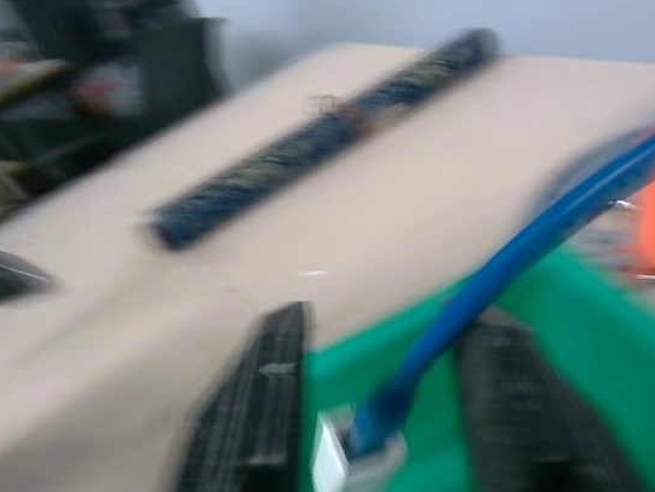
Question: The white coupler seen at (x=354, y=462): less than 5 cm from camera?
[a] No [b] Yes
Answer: a

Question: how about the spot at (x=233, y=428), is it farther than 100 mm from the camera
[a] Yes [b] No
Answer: b

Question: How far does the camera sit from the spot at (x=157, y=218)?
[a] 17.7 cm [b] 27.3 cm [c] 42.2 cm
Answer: c

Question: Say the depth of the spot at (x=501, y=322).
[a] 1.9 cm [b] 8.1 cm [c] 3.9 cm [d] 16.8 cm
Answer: b

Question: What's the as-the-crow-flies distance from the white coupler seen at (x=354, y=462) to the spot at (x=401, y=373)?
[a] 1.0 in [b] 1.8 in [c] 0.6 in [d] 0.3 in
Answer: a

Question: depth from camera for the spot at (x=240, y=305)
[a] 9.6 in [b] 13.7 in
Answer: b

